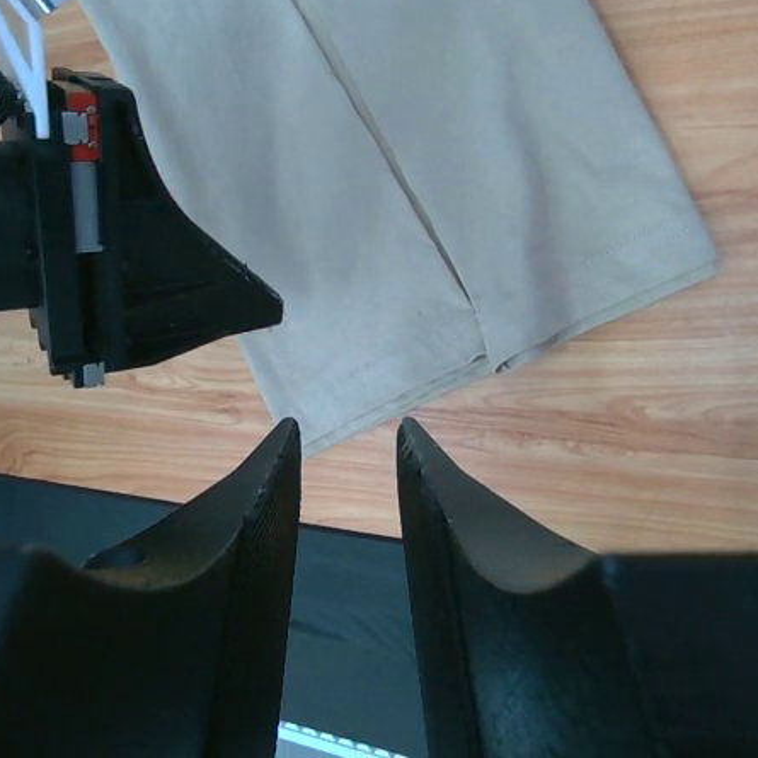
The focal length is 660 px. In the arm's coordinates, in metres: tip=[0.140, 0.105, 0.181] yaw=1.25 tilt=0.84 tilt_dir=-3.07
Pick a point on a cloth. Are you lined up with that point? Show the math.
Cloth: at (407, 126)
Going straight down, the gripper lands at: (498, 353)
Gap right in the picture ≈ -0.044 m
Gap up in the picture ≈ 0.106 m
Picture right, in the arm's axes = (cos(yaw), sin(yaw)) = (cos(1.25), sin(1.25)) = (0.315, 0.949)
Picture up, in the arm's axes = (-sin(yaw), cos(yaw)) = (-0.949, 0.315)
Move = gap right * picture right + gap up * picture up = -0.044 * (0.315, 0.949) + 0.106 * (-0.949, 0.315) = (-0.114, -0.008) m
Target = tip + move = (0.140, 0.105) + (-0.114, -0.008) = (0.026, 0.097) m
Length of the move = sqrt((-0.114)^2 + (-0.008)^2) = 0.114 m
Lined up (within 0.02 m)? 0.114 >= 0.02, so no
